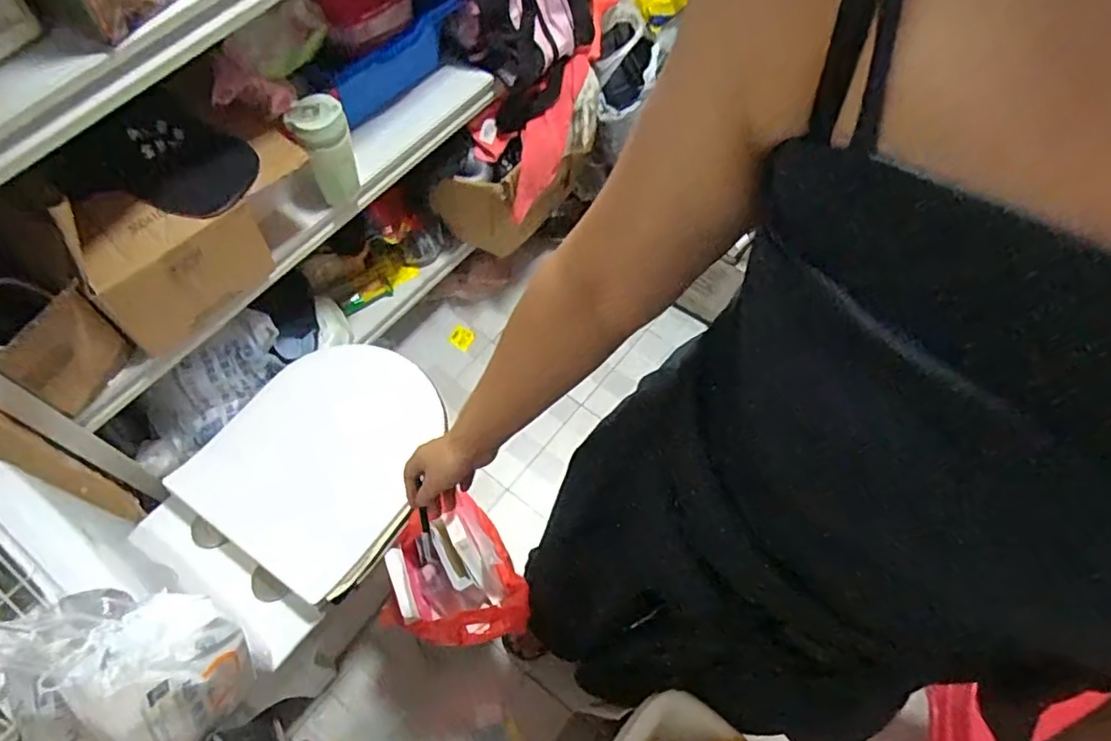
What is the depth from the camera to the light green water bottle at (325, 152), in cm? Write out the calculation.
Opposite edges: (296, 101), (354, 206)
True size across the view ≈ 19.1 cm
Size in the image = √((354 − 296)² + (206 − 101)²) = 120 px
Focal length ≈ 610 px
Distance = focal length × true size / size in the image = 610 × 19.1 / 120 = 97.1 cm
